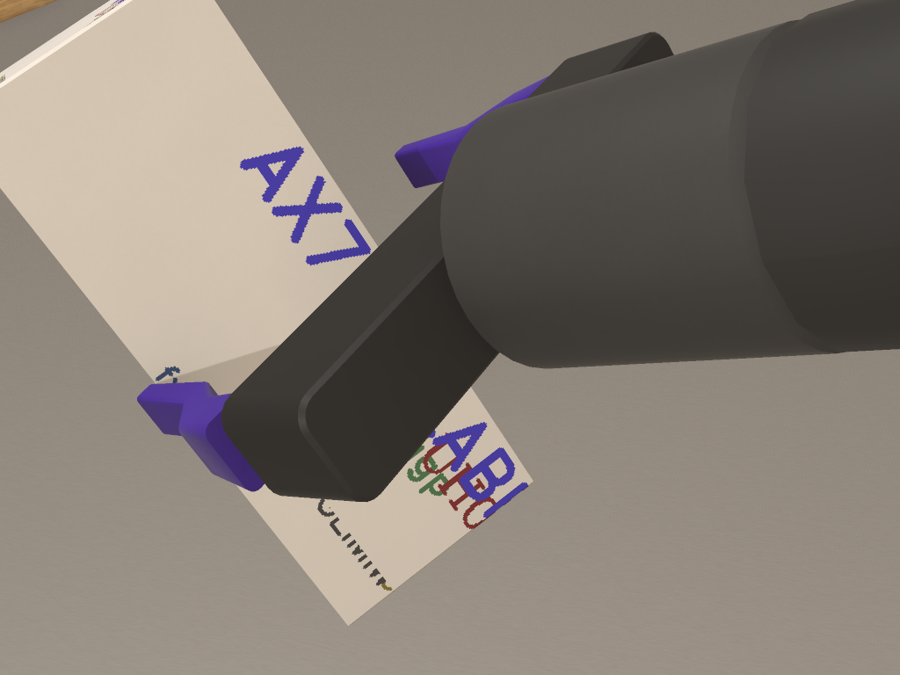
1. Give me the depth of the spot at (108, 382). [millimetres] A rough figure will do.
1788 mm
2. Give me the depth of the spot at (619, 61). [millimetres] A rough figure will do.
285 mm
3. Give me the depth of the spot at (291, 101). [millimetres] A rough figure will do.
2513 mm
